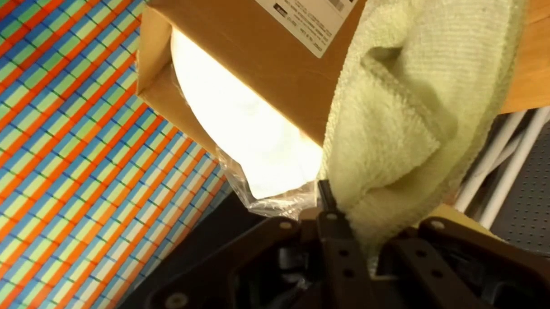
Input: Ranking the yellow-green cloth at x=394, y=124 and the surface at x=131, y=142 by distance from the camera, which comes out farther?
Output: The surface at x=131, y=142
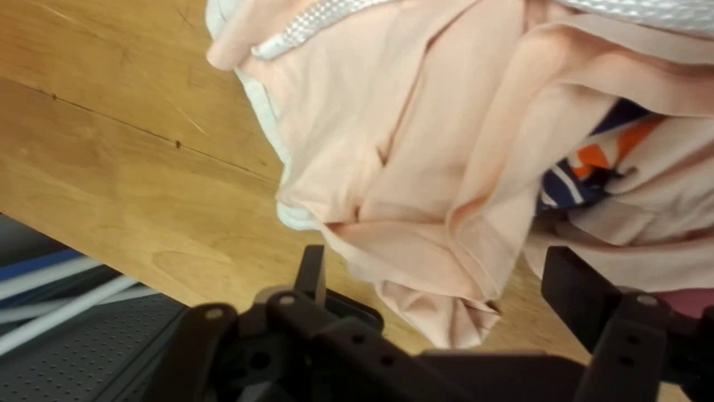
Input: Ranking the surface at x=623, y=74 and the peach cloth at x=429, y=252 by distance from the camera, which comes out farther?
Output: The peach cloth at x=429, y=252
